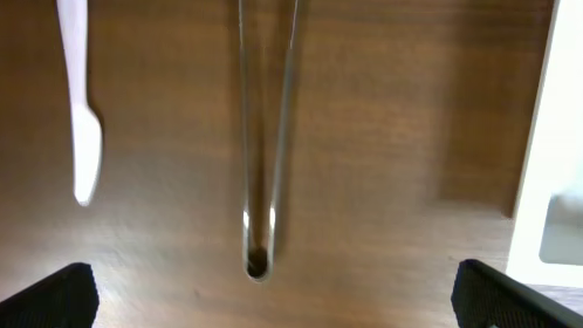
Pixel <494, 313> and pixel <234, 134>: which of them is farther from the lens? pixel <234, 134>
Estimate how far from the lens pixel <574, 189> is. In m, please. about 0.294 m
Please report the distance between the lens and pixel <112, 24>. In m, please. about 0.278 m
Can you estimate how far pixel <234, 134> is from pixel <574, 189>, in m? about 0.262 m
